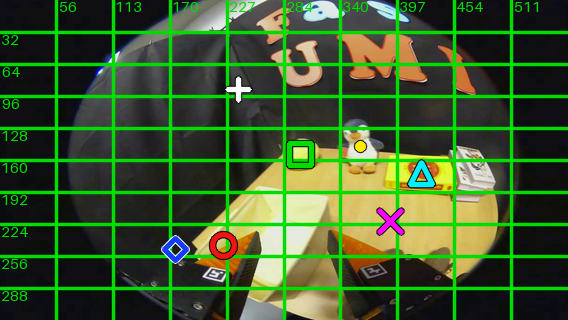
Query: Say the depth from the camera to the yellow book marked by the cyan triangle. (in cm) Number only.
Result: 37.1
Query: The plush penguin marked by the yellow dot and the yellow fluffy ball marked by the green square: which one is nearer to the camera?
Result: plush penguin
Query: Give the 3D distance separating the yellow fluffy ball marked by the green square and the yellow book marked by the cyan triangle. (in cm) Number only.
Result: 49.1
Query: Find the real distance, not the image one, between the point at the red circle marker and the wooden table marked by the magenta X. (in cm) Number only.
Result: 45.6
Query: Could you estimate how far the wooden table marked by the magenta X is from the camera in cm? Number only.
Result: 33.1
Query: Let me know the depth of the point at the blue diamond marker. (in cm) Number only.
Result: 66.7
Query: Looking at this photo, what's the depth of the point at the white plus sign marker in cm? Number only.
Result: 98.8
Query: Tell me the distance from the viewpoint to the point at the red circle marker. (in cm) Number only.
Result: 30.6
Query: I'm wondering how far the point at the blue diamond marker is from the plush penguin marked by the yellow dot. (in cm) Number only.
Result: 126.4
